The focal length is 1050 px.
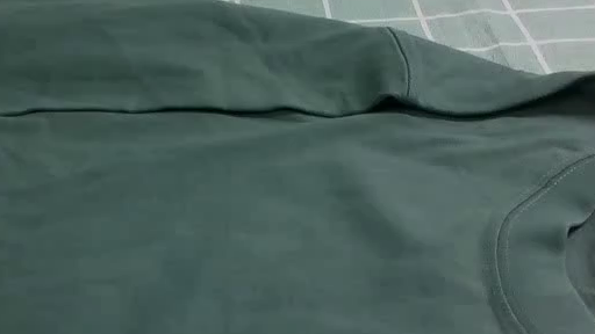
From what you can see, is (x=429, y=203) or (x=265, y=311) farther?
(x=429, y=203)

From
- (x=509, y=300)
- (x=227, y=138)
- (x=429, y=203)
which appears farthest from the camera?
(x=227, y=138)

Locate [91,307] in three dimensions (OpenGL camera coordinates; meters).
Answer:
(-0.072, -0.049, -0.367)

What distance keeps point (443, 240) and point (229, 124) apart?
12.1cm

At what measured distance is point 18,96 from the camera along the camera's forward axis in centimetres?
48.4

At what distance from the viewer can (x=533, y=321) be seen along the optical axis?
0.351m

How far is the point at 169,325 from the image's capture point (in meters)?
0.358

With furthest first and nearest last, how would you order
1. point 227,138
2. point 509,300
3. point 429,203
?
point 227,138 → point 429,203 → point 509,300

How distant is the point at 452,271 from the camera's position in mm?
376

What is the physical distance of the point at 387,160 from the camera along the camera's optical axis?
0.438 m

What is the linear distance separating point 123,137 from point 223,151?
1.83 inches

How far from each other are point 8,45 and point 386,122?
18.5 centimetres

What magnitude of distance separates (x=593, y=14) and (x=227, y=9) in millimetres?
195

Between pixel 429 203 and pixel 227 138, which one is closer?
pixel 429 203

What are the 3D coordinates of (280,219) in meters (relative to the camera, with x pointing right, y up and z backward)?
(-0.007, -0.021, -0.407)

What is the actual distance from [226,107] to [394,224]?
0.367 ft

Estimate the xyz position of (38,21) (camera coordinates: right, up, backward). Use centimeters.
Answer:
(-12.6, 7.1, -51.2)

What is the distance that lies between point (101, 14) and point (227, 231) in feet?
0.544

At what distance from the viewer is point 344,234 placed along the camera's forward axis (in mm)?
399

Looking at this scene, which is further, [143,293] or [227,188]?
[227,188]

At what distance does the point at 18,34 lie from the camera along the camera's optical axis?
0.506 m

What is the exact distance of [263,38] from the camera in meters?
0.504

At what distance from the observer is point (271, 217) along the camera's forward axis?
1.342 ft
